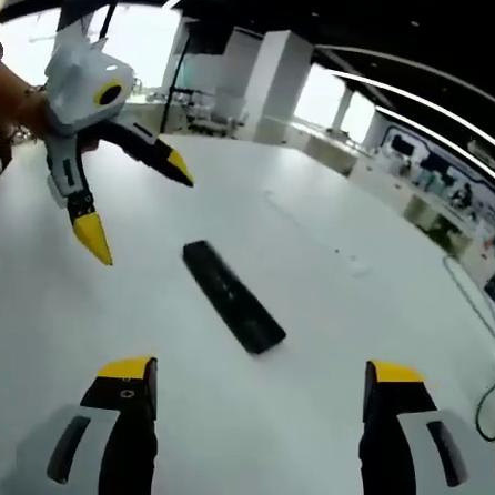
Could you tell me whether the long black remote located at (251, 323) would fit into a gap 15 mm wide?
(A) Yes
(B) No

B

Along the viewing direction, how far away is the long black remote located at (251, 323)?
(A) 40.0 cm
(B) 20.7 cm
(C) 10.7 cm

B

